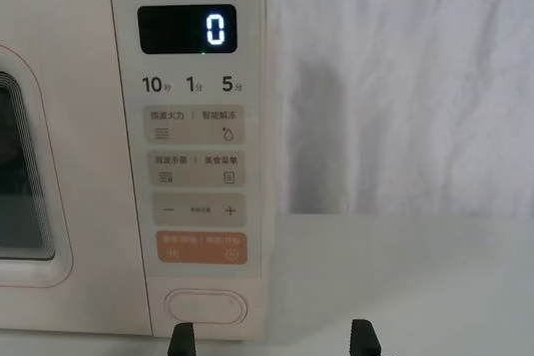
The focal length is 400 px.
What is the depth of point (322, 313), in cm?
33.5
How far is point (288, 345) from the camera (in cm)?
29.9
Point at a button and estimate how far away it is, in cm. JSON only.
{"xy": [205, 306], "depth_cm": 27.5}
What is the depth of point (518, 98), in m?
0.542
